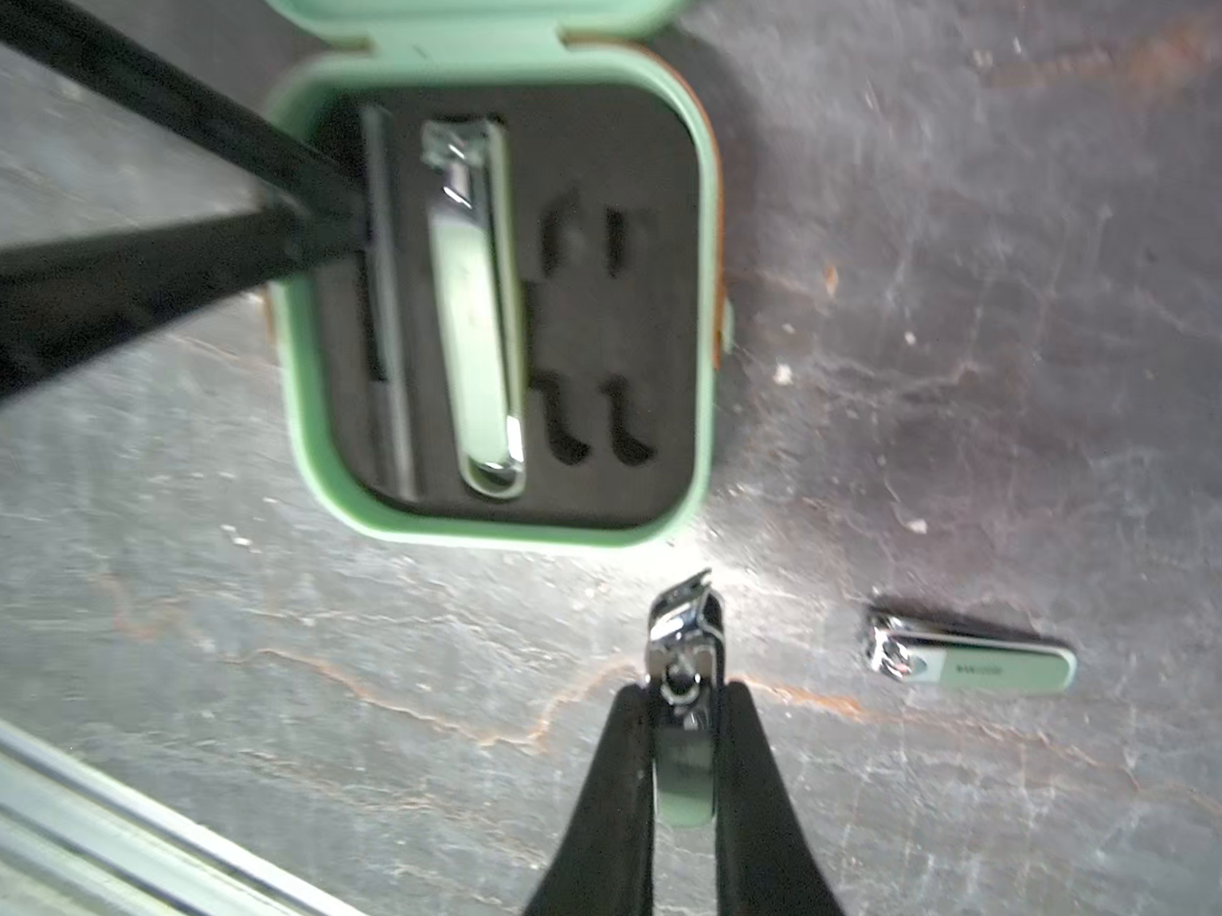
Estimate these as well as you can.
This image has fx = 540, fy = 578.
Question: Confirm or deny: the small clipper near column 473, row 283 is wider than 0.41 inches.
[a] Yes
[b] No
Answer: a

